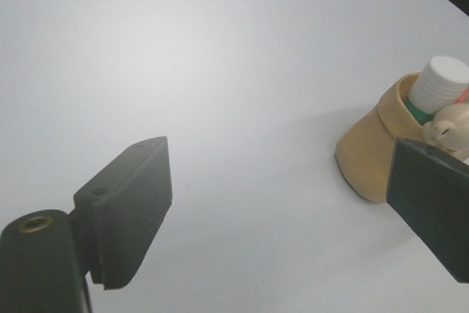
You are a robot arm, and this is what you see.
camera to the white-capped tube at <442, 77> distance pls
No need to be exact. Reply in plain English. Relative to the camera, the white-capped tube at <442, 77> sits at a depth of 16 cm.
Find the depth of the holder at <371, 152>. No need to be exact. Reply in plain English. From the lens, the holder at <371, 152> is about 21 cm away.
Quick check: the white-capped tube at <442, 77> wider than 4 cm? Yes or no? No.
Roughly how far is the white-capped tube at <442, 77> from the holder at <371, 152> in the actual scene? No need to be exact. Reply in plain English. A string stretched from the white-capped tube at <442, 77> to the holder at <371, 152> would measure 7 cm.
